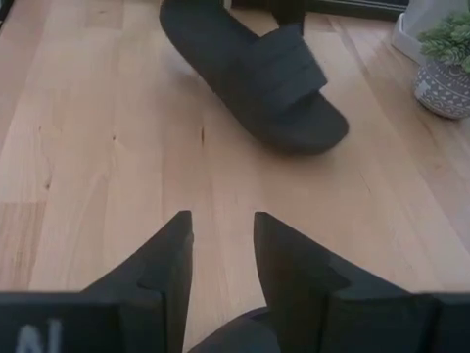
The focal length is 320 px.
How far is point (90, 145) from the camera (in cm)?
30.2
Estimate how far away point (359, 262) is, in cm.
27.2
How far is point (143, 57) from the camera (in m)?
0.392
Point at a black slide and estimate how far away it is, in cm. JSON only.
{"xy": [260, 72], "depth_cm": 29.3}
